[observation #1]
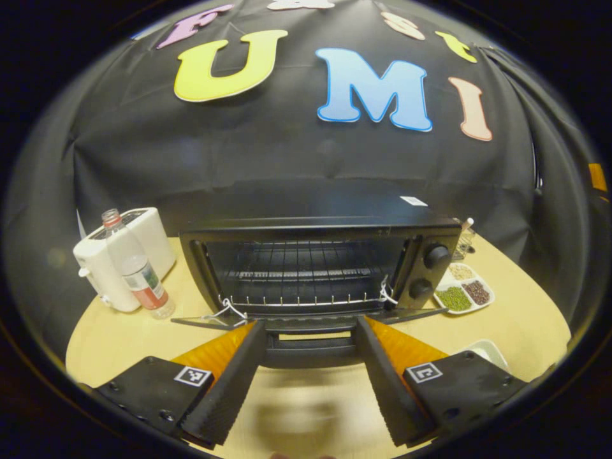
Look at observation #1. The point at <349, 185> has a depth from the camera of 38.3 cm.
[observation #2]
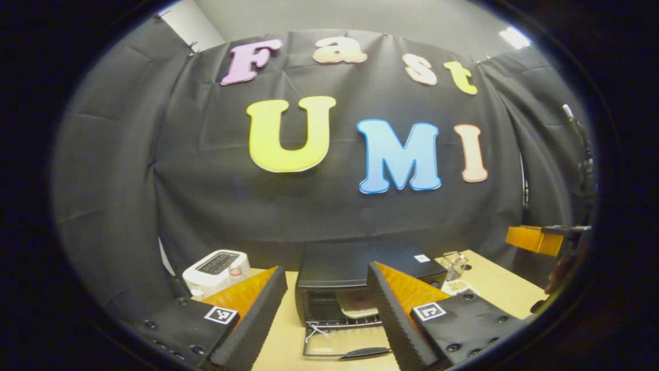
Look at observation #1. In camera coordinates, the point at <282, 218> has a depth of 23.0 cm.
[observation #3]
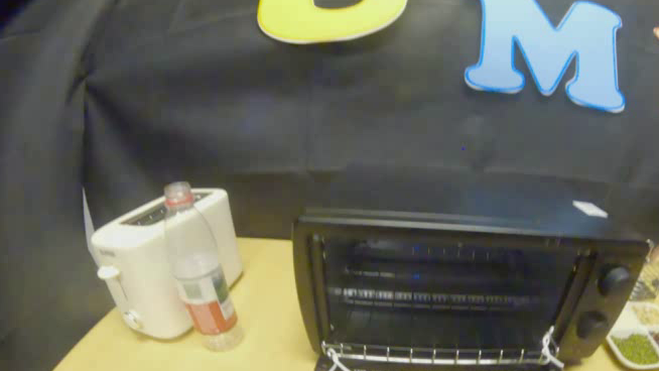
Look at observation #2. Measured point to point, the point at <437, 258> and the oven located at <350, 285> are 64.9 cm apart.
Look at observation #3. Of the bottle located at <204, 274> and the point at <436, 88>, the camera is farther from the point at <436, 88>.
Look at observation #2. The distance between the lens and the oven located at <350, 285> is 33.1 cm.
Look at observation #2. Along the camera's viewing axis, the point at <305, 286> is 33.0 cm out.
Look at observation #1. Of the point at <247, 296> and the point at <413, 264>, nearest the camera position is the point at <413, 264>.
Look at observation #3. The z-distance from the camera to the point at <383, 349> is 32.5 cm.
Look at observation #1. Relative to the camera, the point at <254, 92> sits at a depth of 41.8 cm.
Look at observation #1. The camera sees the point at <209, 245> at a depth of 23.9 cm.
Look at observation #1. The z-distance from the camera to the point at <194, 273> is 23.7 cm.
